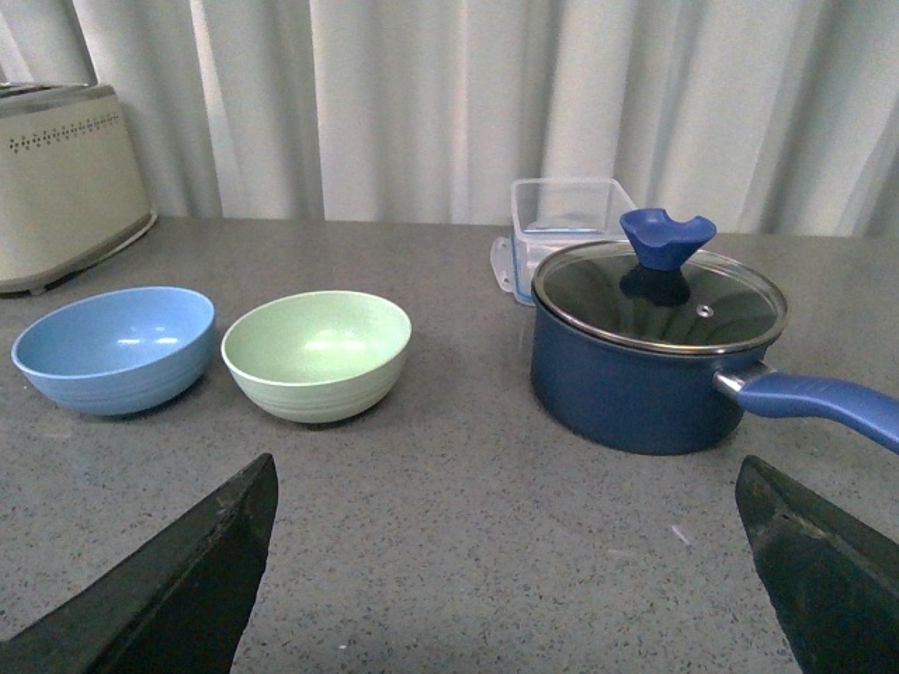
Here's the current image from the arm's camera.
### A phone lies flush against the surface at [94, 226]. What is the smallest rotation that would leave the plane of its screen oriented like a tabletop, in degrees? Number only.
89

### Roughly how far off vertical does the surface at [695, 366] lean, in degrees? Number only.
5

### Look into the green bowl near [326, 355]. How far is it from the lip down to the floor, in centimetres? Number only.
5.1

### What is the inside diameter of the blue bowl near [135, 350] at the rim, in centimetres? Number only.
13.0

